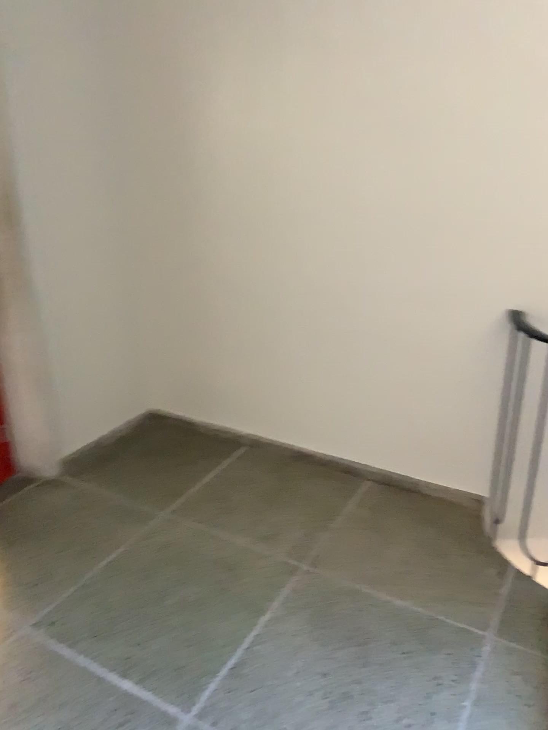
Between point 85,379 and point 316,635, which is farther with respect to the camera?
point 85,379

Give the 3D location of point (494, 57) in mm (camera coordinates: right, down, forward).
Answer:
(747, -1015, 2051)

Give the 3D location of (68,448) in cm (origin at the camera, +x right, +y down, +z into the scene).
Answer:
(-101, 45, 300)

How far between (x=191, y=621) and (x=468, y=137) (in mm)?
1938

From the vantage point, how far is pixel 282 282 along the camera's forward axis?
274cm

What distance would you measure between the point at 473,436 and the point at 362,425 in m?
0.49

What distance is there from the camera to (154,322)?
3189 millimetres

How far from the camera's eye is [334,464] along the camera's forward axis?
290 centimetres

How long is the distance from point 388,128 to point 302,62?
44 cm

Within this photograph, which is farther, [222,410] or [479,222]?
[222,410]

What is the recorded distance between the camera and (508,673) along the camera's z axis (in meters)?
1.83

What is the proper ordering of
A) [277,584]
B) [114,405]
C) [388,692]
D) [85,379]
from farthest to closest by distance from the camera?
[114,405] > [85,379] > [277,584] > [388,692]

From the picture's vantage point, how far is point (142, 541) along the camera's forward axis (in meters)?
2.41

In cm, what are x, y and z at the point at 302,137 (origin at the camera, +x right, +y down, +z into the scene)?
(12, -90, 247)

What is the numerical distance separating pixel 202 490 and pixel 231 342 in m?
0.72

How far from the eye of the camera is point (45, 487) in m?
2.78

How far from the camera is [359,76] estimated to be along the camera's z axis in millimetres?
2287

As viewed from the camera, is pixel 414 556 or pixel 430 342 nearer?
pixel 414 556

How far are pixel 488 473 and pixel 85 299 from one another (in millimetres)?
2017

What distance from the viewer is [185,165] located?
2.78 m

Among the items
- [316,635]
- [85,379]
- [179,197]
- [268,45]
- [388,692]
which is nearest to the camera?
[388,692]

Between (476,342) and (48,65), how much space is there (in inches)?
82.8

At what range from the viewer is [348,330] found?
8.72ft
